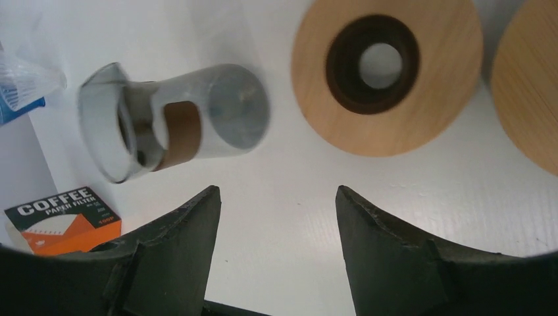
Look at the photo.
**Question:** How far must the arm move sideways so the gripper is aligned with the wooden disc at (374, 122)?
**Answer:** 6.4 centimeters right

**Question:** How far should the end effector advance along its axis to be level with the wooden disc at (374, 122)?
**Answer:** 5.6 centimeters

